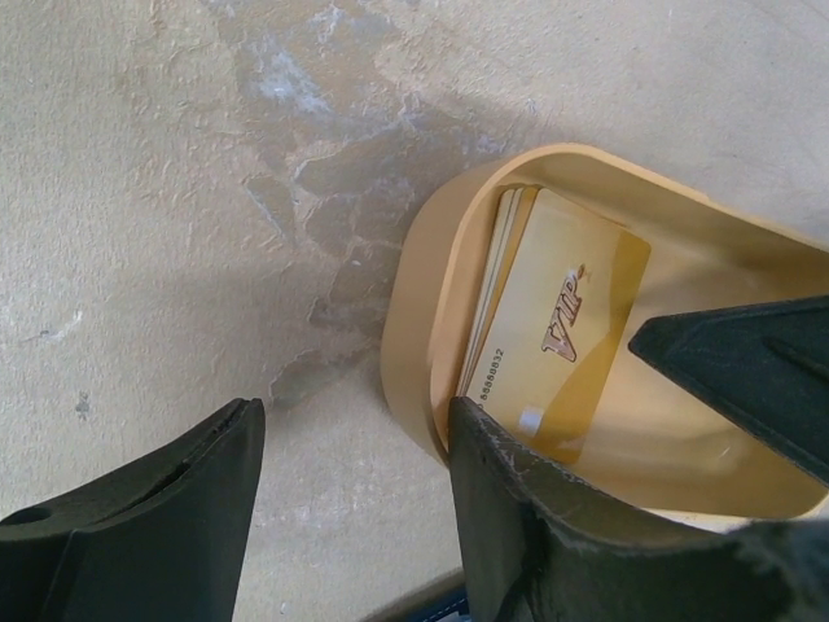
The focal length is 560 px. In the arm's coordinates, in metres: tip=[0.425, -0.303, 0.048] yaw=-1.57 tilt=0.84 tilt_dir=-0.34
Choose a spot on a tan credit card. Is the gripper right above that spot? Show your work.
Tan credit card: pixel (582, 258)
Going straight down, the gripper lands at: (323, 389)
Error right in the image ≈ 0.088 m
Error up in the image ≈ 0.043 m
Image right, in the arm's axes = (cos(yaw), sin(yaw)) = (cos(-1.57), sin(-1.57)) = (0.001, -1.000)
Image up, in the arm's axes = (-sin(yaw), cos(yaw)) = (1.000, 0.001)
Move = error right × image right + error up × image up = 0.088 × (0.001, -1.000) + 0.043 × (1.000, 0.001) = (0.043, -0.088) m
Target = tip + move = (0.425, -0.303) + (0.043, -0.088) = (0.468, -0.391) m
Distance to move = √(0.043² + (-0.088)²) = 0.098 m
Lined up (within 0.02 m)? 0.098 ≥ 0.02, so no
